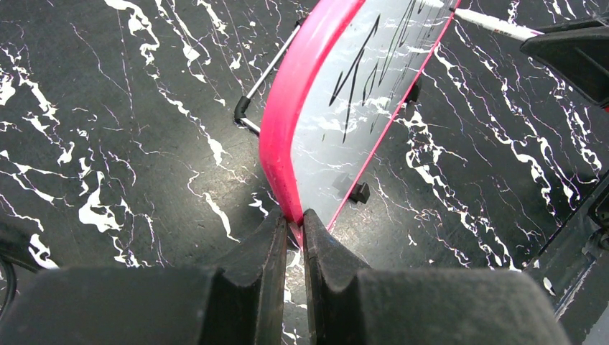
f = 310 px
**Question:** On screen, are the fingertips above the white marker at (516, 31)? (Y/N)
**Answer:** N

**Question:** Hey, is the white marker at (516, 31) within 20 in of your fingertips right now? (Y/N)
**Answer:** Y

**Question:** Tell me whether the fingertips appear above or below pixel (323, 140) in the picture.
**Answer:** below

